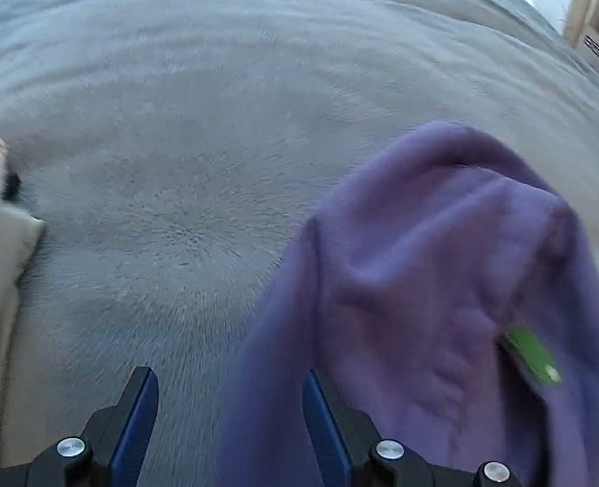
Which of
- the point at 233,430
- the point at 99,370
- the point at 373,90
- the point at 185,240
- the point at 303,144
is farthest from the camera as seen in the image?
the point at 373,90

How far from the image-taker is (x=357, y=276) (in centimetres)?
13.8

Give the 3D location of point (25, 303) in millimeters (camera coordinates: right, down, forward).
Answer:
(-136, 28, 150)

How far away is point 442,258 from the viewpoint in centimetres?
13.9

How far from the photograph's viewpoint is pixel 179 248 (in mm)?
176

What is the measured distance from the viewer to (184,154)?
0.203m

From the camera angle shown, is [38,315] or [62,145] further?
[62,145]

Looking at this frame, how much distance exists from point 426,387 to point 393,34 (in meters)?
0.324

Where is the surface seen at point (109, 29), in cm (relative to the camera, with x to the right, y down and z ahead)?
(-15.6, -19.8, 26.3)

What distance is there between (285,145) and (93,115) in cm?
12.7

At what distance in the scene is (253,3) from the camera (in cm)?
31.1

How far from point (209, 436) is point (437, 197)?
5.45 inches

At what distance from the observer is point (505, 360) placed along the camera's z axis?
0.167 meters

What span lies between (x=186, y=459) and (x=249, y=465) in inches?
1.39

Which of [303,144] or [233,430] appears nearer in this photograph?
[233,430]

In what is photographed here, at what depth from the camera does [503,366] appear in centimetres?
16.6

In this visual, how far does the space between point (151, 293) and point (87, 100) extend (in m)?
0.153

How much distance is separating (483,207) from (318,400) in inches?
4.10

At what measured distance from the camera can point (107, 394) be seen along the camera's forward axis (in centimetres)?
13.8

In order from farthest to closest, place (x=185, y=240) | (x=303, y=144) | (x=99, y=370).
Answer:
(x=303, y=144) → (x=185, y=240) → (x=99, y=370)

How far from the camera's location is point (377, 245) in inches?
5.61

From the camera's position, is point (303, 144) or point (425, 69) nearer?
point (303, 144)

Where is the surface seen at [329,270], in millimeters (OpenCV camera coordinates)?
(11, 10, 140)
